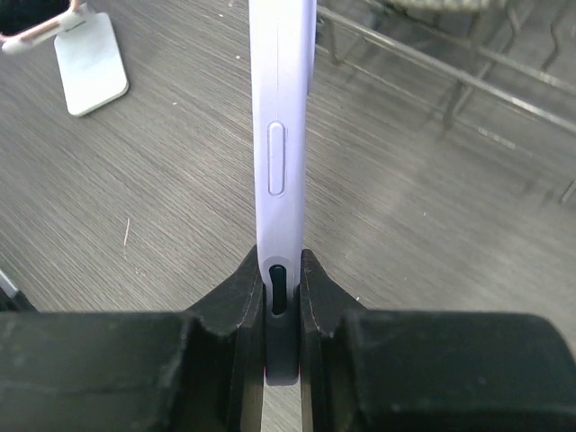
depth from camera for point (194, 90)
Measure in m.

Somewhere near 0.324 metres.

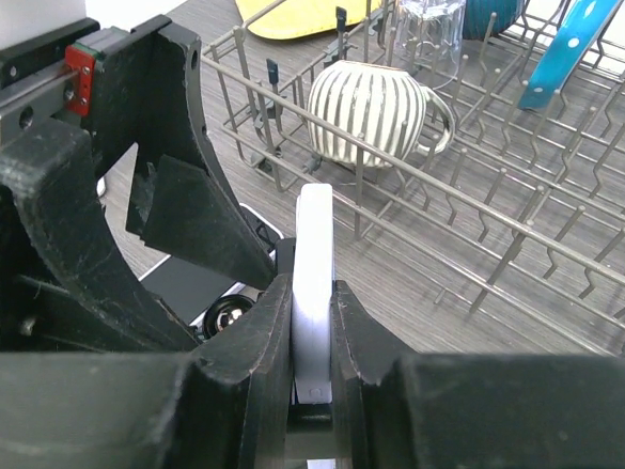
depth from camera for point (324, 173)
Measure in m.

Somewhere near 0.447 metres.

